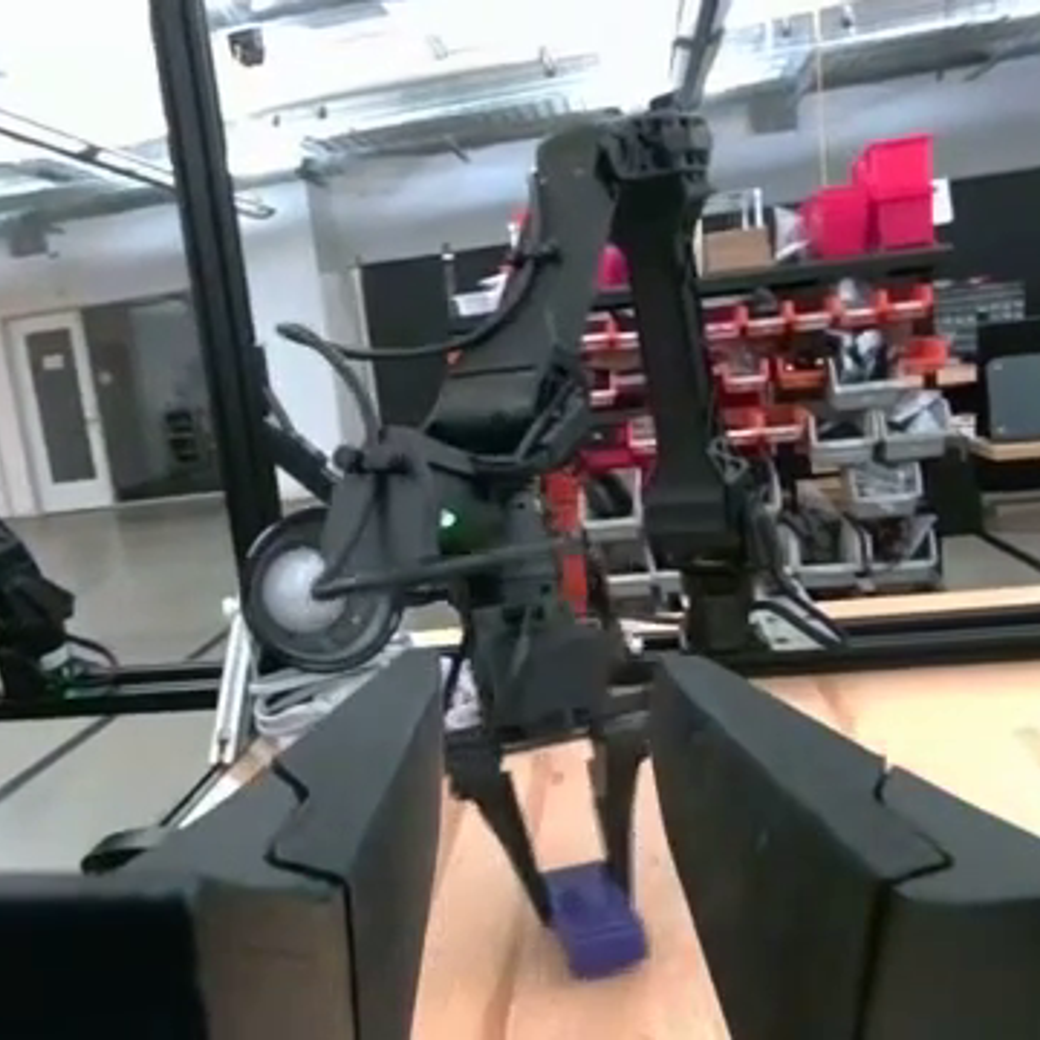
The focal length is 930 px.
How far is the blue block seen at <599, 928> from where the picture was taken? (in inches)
15.9 inches
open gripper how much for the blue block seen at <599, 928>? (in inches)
1.4 inches
